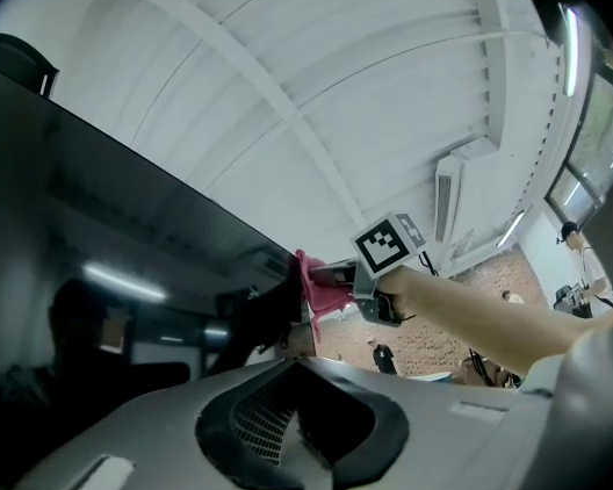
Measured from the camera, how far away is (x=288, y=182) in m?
1.478

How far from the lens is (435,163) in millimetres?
1490

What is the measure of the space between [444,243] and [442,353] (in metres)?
2.289

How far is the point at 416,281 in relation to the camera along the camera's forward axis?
0.692ft

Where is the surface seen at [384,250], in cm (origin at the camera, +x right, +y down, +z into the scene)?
(9.8, 0.5, 21.3)

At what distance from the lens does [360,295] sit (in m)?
0.240

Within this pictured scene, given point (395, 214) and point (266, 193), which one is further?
point (266, 193)

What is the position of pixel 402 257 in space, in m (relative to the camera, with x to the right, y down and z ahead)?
(0.116, 0.013, 0.201)

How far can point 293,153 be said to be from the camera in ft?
4.185

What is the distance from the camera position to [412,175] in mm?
1597

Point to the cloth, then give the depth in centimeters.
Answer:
(318, 290), 30.9 centimeters

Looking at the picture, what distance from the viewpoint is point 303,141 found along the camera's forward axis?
3.889ft

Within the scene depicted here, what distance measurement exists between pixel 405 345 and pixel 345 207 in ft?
10.516

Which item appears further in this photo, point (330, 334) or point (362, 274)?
point (330, 334)

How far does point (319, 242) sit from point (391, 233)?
202.8cm

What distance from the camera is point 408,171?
5.082 feet

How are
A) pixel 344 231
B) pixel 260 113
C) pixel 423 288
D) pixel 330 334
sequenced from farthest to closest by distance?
1. pixel 330 334
2. pixel 344 231
3. pixel 260 113
4. pixel 423 288

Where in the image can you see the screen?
(55,254)

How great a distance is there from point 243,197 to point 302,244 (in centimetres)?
96.6
